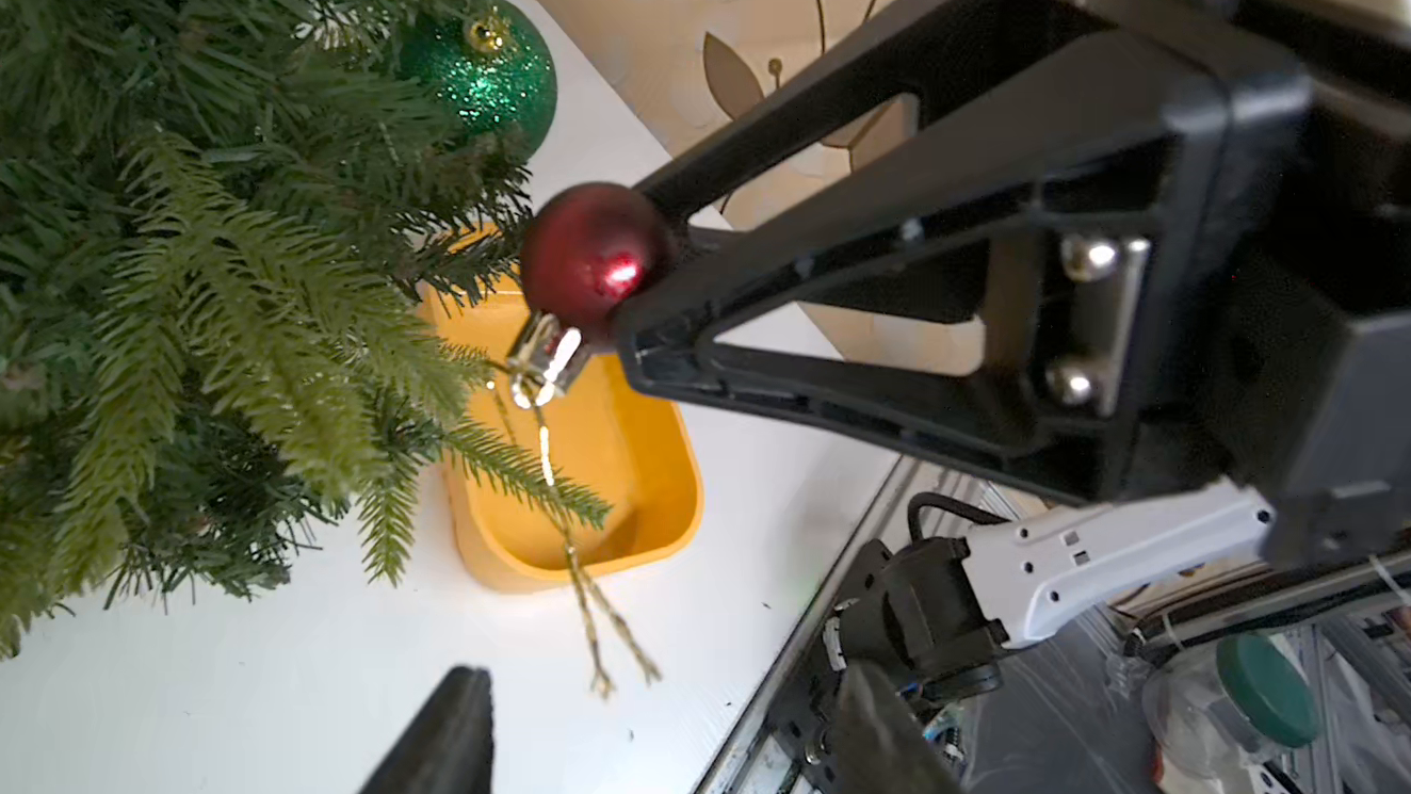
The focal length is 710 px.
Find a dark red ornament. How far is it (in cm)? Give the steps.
Location: (601, 243)
Opposite edges: (547, 312), (636, 193)
Size in the image = √((636 - 547)² + (312 - 193)²) = 149 px
True size ≈ 2.5 cm
Distance from the camera = focal length × true size / size in the image = 710 × 2.5 / 149 = 11.9 cm
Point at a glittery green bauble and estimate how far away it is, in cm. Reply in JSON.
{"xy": [481, 57], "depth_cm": 20.9}
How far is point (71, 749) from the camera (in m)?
0.311
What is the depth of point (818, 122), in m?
0.141
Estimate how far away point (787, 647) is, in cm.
52.6
